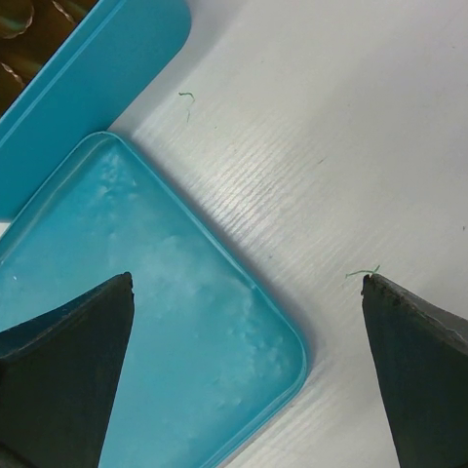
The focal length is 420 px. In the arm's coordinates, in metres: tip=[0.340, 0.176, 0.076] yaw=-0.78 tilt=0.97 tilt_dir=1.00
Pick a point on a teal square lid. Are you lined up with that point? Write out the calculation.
Teal square lid: pixel (214, 374)
Where the gripper would land if it went straight down: (287, 274)
Offset right in the picture ≈ -0.041 m
Offset up in the picture ≈ -0.054 m
Picture right, in the arm's axes = (cos(yaw), sin(yaw)) = (cos(-0.78), sin(-0.78)) = (0.711, -0.703)
Picture up, in the arm's axes = (-sin(yaw), cos(yaw)) = (0.703, 0.711)
Move = offset right * picture right + offset up * picture up = -0.041 * (0.711, -0.703) + (-0.054) * (0.703, 0.711) = (-0.067, -0.010) m
Goal = tip + move = (0.340, 0.176) + (-0.067, -0.010) = (0.273, 0.166) m
Length of the move = sqrt((-0.067)^2 + (-0.010)^2) = 0.068 m
Lined up (within 0.02 m)? 0.068 >= 0.02, so no
